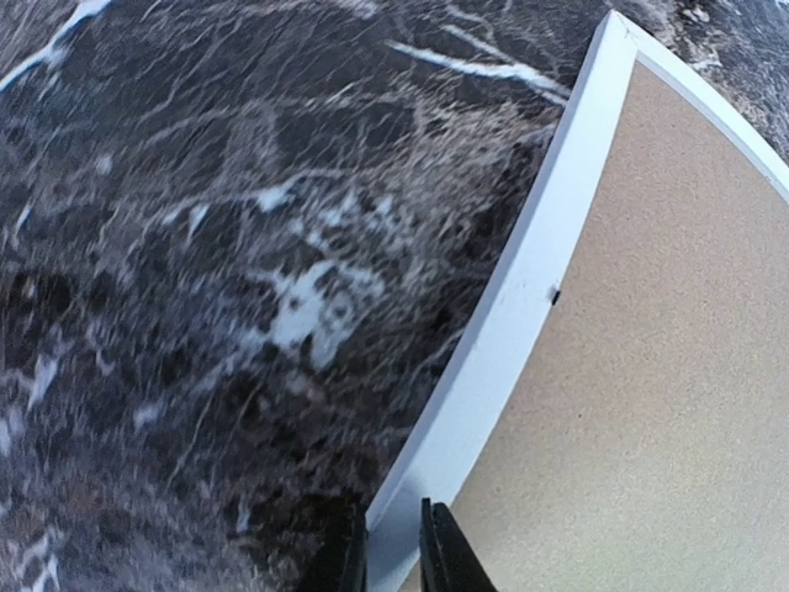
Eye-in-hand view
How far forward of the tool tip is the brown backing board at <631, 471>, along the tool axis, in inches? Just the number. 0.8
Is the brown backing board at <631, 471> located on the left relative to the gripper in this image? no
